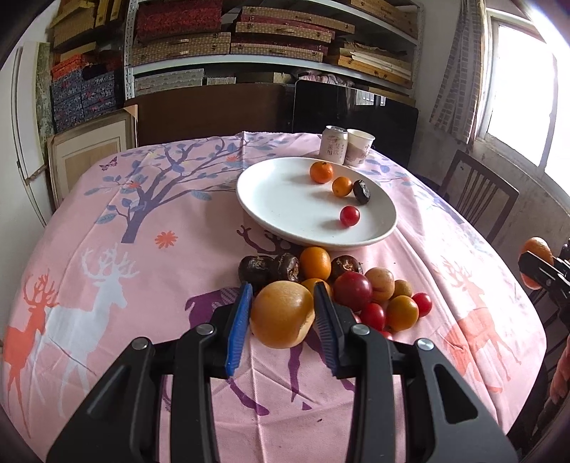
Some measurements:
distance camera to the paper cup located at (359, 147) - 0.477 m
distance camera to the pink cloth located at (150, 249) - 0.247 m
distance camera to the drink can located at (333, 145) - 0.468 m
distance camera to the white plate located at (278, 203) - 0.340 m
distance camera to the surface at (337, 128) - 0.476 m
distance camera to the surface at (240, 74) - 1.020 m
